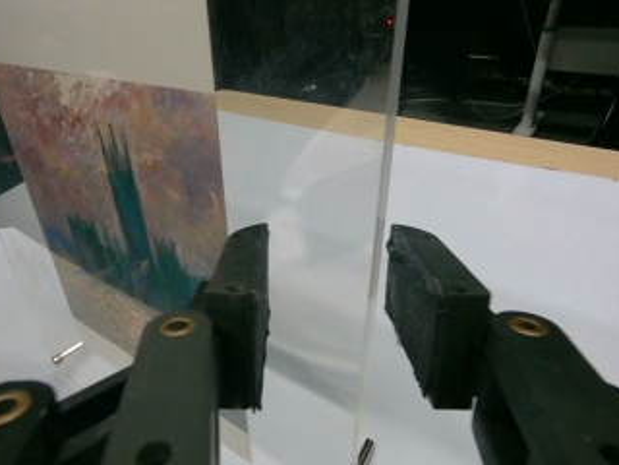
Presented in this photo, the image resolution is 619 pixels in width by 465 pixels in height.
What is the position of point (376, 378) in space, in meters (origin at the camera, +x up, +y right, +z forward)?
(-0.095, 0.043, 0.274)

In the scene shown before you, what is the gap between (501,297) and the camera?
1.022 feet

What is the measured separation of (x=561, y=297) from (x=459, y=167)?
6.94 inches

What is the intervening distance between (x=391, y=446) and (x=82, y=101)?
9.10 inches

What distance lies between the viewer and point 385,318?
0.309 meters

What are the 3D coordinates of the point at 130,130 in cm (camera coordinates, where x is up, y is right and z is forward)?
(3.2, -5.6, 12.9)

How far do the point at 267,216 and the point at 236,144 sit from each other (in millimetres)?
18

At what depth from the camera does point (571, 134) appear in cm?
159.8

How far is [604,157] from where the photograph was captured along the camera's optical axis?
459 millimetres

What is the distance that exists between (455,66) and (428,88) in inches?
5.55

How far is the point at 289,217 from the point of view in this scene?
3.78 inches

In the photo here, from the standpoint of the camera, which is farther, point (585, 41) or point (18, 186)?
point (585, 41)

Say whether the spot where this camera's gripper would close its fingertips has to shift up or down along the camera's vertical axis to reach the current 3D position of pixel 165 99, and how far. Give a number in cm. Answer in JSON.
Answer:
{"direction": "up", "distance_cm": 4.6}

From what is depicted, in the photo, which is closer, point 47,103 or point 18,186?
point 47,103

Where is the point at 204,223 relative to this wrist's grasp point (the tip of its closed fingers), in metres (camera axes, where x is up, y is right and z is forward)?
(0.009, -0.035, 0.010)

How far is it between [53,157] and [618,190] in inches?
17.04

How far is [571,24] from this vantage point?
1436 millimetres

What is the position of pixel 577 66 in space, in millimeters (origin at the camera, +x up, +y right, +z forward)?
(572, 924, 1477)

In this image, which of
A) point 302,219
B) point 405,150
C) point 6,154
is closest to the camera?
point 302,219

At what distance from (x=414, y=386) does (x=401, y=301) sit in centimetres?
19.8

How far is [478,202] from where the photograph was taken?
0.393 m

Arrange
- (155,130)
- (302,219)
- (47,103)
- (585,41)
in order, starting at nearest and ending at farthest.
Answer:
1. (302,219)
2. (155,130)
3. (47,103)
4. (585,41)

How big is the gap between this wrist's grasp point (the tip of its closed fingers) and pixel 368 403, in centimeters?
18.2

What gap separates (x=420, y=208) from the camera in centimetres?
39.7

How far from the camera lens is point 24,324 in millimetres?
339

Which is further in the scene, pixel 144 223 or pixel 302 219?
pixel 144 223

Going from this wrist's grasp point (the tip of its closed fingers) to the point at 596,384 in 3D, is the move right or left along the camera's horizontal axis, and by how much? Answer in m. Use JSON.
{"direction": "right", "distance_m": 0.034}
